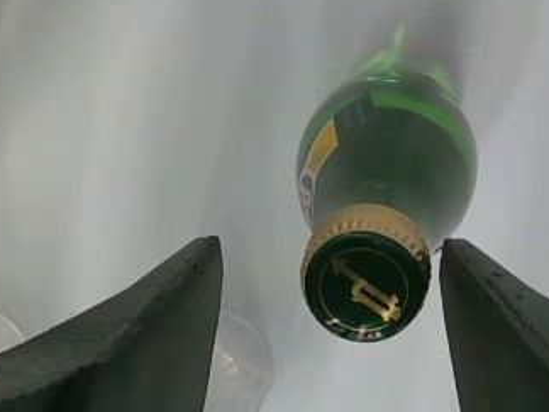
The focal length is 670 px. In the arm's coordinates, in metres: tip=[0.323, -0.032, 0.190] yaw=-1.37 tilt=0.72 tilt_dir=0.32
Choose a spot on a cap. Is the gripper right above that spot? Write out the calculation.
Cap: pixel (366, 268)
Spot straight below the gripper: (329, 246)
Error right in the image ≈ 0.009 m
Error up in the image ≈ 0.000 m
Image right, in the arm's axes = (cos(yaw), sin(yaw)) = (cos(-1.37), sin(-1.37)) = (0.199, -0.980)
Image up, in the arm's axes = (-sin(yaw), cos(yaw)) = (0.980, 0.199)
Move = error right · image right + error up · image up = 0.009 · (0.199, -0.980) + 0.000 · (0.980, 0.199) = (0.002, -0.009) m
Goal = tip + move = (0.323, -0.032) + (0.002, -0.009) = (0.325, -0.041) m
Length of the move = √(0.002² + (-0.009)²) = 0.009 m
Lined up (within 0.02 m)? 0.009 < 0.02, so yes
